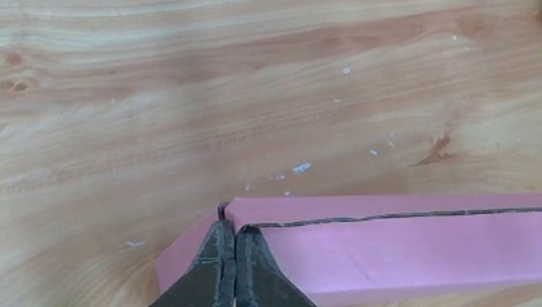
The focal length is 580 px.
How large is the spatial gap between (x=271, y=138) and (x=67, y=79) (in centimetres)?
8.8

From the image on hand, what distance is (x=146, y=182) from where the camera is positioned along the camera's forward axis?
0.23 m

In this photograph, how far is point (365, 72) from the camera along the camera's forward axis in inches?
10.89

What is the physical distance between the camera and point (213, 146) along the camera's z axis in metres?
0.24

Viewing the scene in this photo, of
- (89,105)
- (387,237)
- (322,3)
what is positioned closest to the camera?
(387,237)

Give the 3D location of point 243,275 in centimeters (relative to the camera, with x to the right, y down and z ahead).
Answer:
(-0.5, 2.3, 10.7)

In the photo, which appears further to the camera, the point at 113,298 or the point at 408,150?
the point at 408,150

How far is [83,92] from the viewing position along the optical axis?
224 mm

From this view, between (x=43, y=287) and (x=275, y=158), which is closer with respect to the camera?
(x=43, y=287)

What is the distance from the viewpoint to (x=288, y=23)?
0.27 m

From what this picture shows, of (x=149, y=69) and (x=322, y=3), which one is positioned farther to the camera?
(x=322, y=3)

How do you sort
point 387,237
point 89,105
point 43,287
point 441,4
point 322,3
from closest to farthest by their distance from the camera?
point 387,237 < point 43,287 < point 89,105 < point 322,3 < point 441,4

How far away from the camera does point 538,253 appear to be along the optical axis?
178mm

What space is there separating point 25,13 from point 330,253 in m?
0.15

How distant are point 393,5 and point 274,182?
0.11m

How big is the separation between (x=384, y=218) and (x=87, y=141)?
0.398 feet

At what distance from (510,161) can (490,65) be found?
0.168 ft

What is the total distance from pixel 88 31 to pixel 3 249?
9.2 centimetres

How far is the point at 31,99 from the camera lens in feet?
0.71

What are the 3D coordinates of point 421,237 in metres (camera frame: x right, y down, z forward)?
(0.042, 0.024, 0.164)

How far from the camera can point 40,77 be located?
0.22m

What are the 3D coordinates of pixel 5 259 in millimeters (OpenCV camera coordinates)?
(-96, 38, 201)

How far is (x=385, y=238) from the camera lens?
0.16 m
